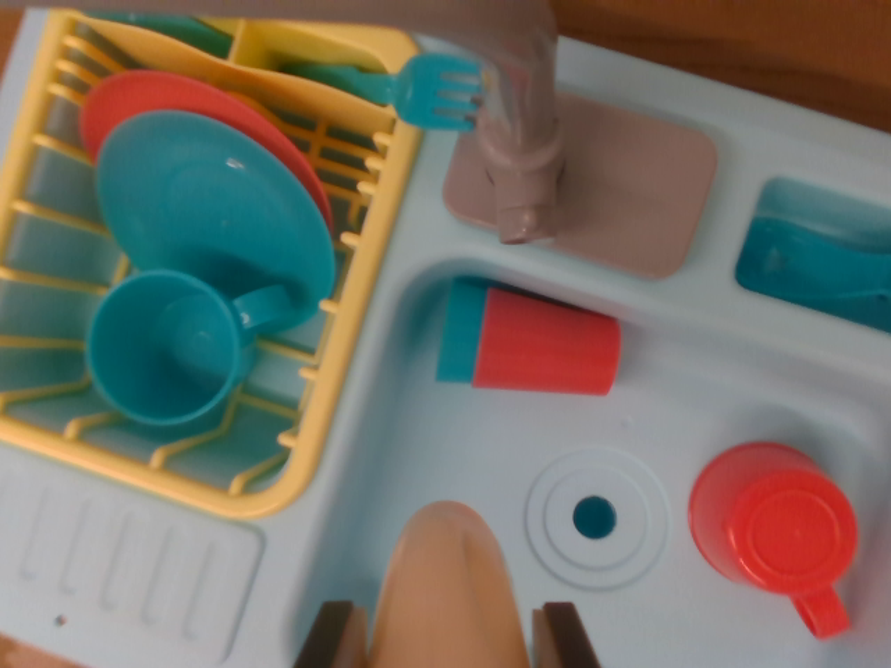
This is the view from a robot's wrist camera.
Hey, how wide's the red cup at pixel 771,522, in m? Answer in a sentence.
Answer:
Measured across, the red cup at pixel 771,522 comes to 0.063m.
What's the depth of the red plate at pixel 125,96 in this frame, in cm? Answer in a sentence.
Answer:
The red plate at pixel 125,96 has a depth from the camera of 29.9cm.
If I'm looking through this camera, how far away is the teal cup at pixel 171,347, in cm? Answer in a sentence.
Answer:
Along the camera's viewing axis, the teal cup at pixel 171,347 is 36.3cm out.
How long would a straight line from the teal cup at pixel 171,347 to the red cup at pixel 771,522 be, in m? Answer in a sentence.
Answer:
A straight line from the teal cup at pixel 171,347 to the red cup at pixel 771,522 would be 0.248m long.
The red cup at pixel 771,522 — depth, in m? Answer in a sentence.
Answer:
The distance between the lens and the red cup at pixel 771,522 is 0.307m.
